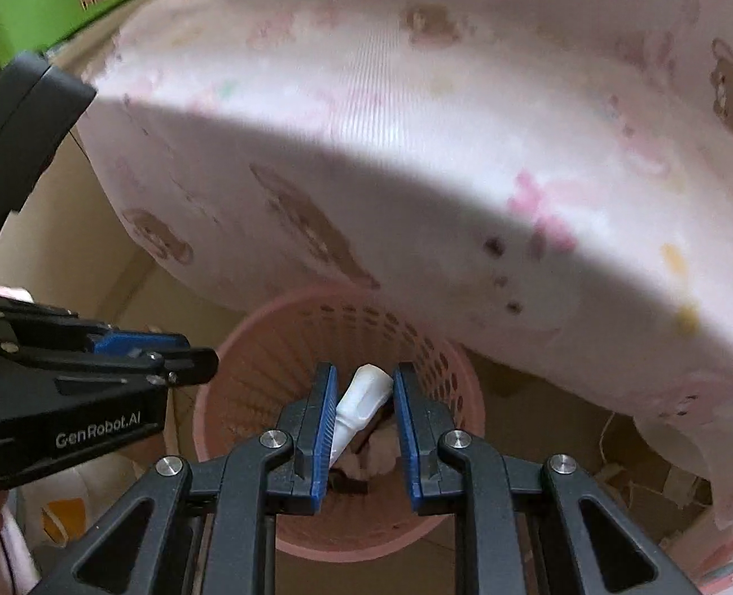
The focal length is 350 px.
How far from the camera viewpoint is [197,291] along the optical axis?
0.407m

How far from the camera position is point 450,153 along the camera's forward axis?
0.101 metres

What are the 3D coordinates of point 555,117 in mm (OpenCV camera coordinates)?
(78, -73, 113)

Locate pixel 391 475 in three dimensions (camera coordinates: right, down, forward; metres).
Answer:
(0.033, 0.238, 0.420)

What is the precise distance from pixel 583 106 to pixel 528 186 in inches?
3.05

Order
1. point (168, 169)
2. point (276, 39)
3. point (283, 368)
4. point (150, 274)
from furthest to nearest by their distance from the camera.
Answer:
point (150, 274) → point (283, 368) → point (168, 169) → point (276, 39)

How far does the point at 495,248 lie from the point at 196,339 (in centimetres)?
54.2

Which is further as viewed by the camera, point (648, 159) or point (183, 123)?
point (183, 123)

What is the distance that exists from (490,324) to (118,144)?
264mm

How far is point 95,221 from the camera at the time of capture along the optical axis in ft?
1.364

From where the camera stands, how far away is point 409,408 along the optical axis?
0.316ft

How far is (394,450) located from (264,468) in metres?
0.405

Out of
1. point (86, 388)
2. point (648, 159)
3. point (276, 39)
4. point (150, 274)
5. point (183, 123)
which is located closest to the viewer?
point (86, 388)

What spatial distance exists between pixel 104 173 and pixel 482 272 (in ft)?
1.092

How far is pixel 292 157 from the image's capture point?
115mm

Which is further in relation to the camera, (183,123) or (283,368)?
(283,368)

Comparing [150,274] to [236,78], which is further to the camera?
[150,274]

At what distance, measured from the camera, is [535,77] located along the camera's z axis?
0.129 meters

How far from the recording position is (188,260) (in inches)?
14.02

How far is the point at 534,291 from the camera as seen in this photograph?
104 millimetres

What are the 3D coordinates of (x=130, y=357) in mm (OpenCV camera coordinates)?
(-91, 24, 110)

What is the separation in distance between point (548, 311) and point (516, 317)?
0.016 m

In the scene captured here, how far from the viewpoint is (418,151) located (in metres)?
0.101
